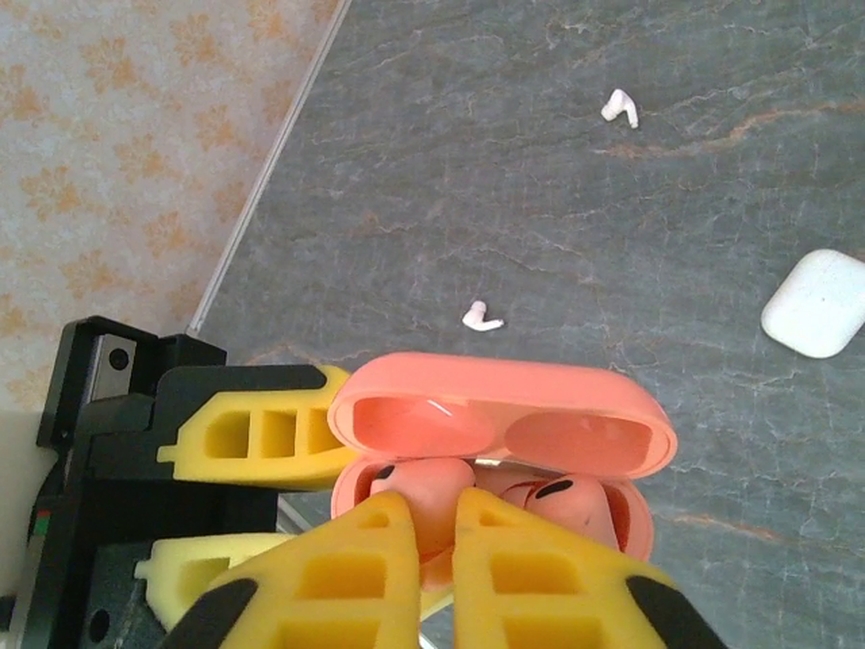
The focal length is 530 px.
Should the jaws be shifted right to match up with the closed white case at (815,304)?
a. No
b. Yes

b

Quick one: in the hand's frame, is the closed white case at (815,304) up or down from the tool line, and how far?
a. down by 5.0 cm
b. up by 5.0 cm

a

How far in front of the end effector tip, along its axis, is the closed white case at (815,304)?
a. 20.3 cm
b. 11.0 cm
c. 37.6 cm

a

